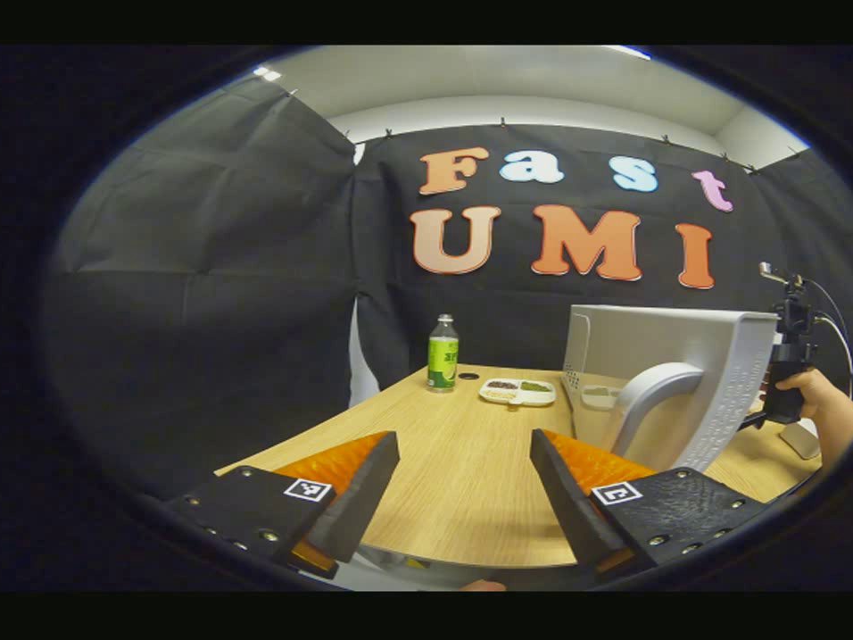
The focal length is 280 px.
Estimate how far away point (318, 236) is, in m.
0.91
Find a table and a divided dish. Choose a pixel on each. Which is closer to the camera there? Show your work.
Table: at (459, 497), depth ~ 24.3 cm
Divided dish: at (517, 392), depth ~ 59.0 cm
Compare the depths: 24.3 < 59.0
Answer: table
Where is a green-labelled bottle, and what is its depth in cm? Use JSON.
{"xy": [443, 353], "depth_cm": 57.7}
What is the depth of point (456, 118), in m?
1.15
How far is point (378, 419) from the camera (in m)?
0.42
